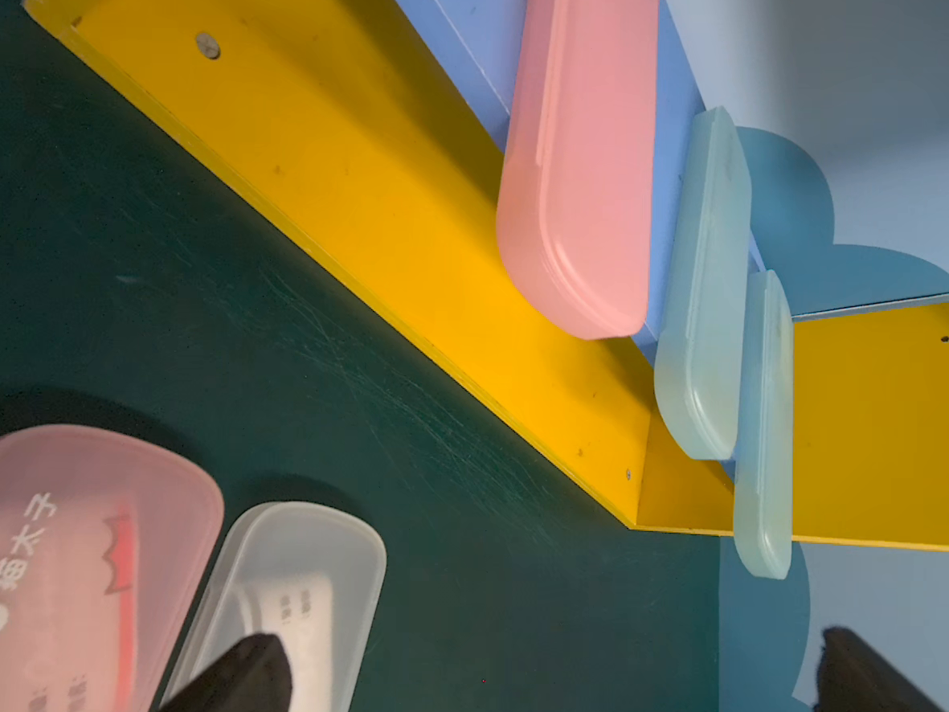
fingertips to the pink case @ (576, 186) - 4.9 in
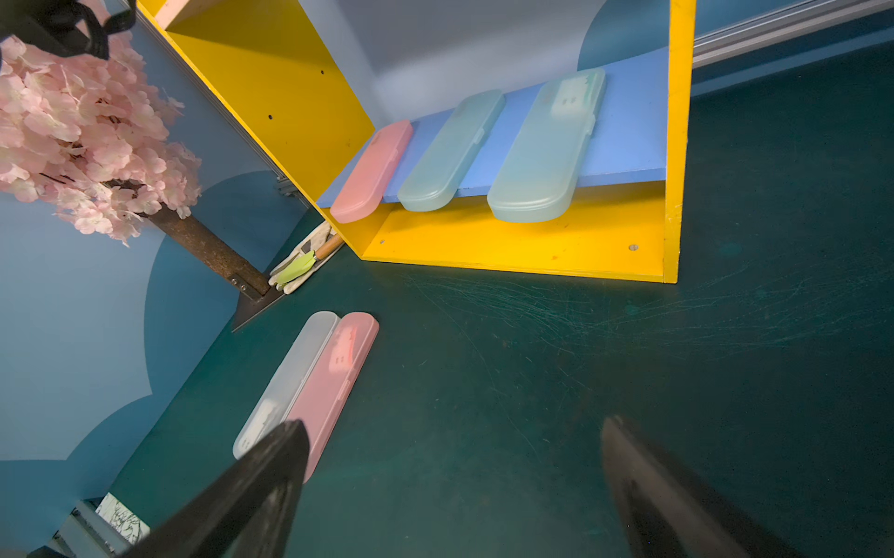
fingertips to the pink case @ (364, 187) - 15.6 in
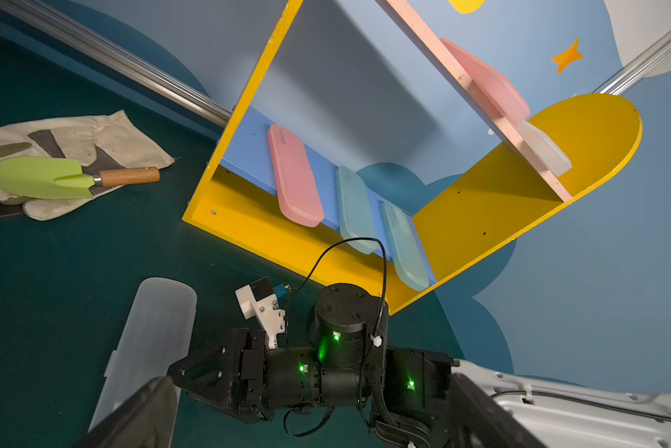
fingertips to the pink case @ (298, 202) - 12.7 in
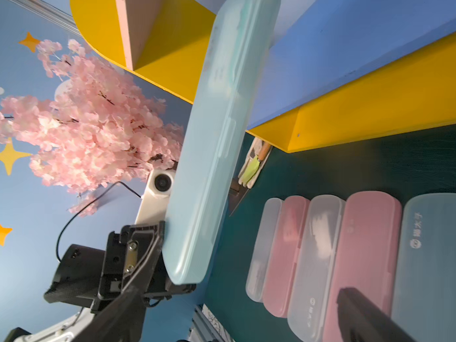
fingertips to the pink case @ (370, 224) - 10.9 in
